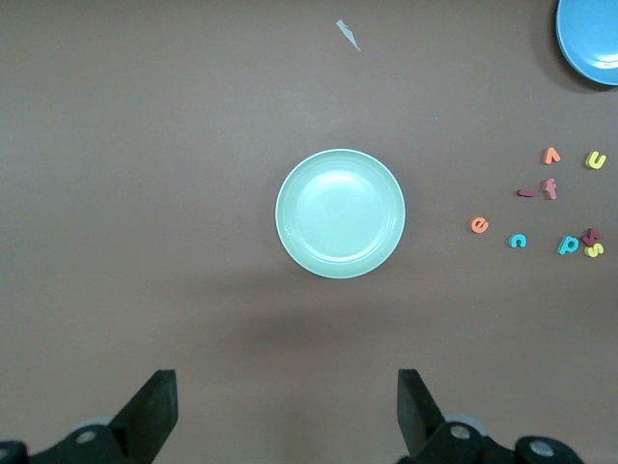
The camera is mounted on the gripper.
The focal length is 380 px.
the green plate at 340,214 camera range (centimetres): 59.1
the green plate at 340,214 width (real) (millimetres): 197
